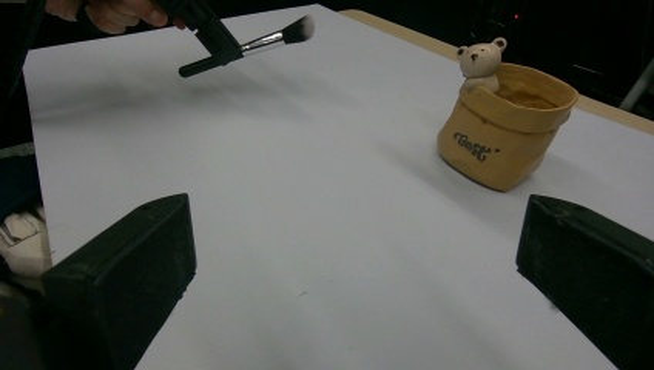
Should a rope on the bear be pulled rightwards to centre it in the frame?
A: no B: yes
A
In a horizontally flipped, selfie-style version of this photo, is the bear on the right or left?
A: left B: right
A
